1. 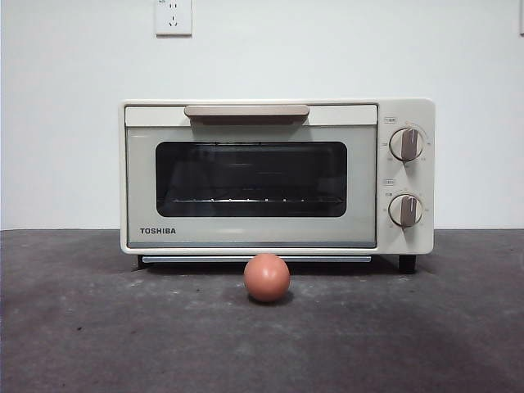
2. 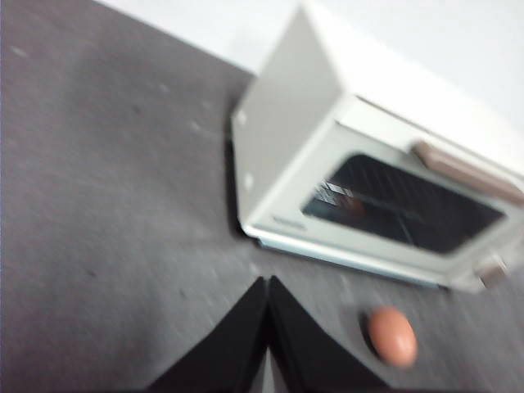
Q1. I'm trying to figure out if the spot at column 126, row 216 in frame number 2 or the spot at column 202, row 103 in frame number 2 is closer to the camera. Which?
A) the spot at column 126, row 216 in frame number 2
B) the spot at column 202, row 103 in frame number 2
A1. A) the spot at column 126, row 216 in frame number 2

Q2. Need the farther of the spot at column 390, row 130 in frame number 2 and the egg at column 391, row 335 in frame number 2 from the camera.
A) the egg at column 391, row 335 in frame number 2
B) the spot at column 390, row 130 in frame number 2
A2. A) the egg at column 391, row 335 in frame number 2

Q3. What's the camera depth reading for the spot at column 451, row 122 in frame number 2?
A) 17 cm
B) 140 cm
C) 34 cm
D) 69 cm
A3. C) 34 cm

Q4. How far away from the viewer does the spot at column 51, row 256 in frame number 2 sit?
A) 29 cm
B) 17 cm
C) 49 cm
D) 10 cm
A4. A) 29 cm

